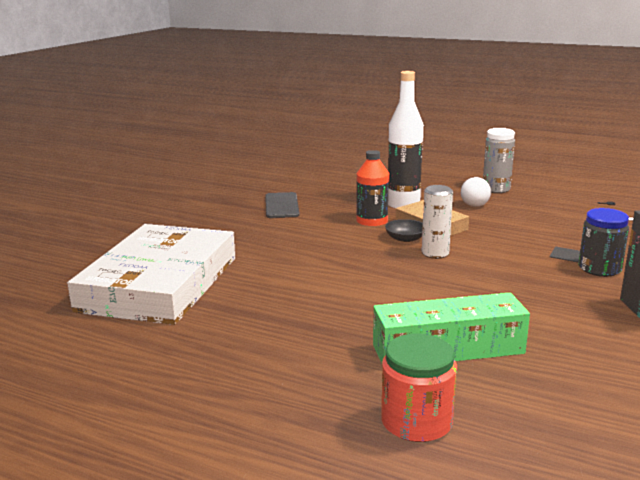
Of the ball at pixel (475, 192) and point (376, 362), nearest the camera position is point (376, 362).
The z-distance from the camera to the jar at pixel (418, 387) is 0.83 meters.
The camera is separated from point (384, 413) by 0.88 meters.
